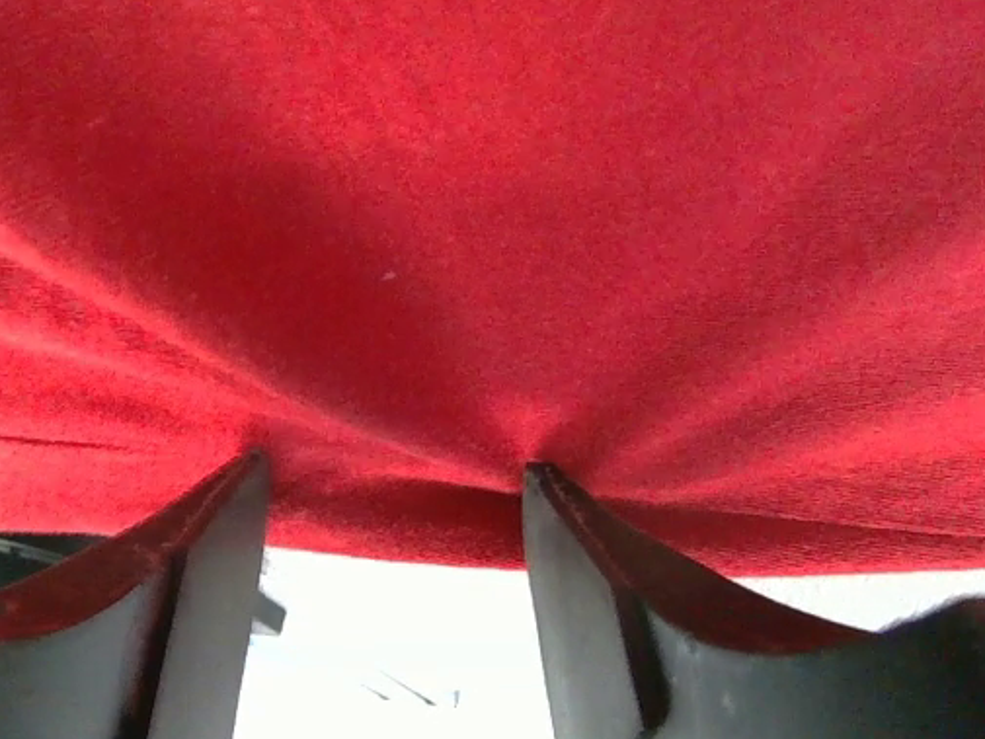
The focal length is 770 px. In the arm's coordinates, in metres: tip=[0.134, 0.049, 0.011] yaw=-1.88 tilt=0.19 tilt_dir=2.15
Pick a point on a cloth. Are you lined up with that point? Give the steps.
Cloth: pixel (416, 205)
Where the gripper would land: (394, 471)
Gap right in the picture ≈ 0.002 m
Gap up in the picture ≈ 0.071 m
Picture right, in the arm's axes = (cos(yaw), sin(yaw)) = (cos(-1.88), sin(-1.88)) = (-0.304, -0.953)
Picture up, in the arm's axes = (-sin(yaw), cos(yaw)) = (0.953, -0.304)
Move = gap right · picture right + gap up · picture up = 0.002 · (-0.304, -0.953) + 0.071 · (0.953, -0.304) = (0.067, -0.023) m
Target = tip + move = (0.134, 0.049) + (0.067, -0.023) = (0.201, 0.026) m
Length of the move = √(0.067² + (-0.023)²) = 0.071 m
Lined up (within 0.02 m)? 0.071 ≥ 0.02, so no
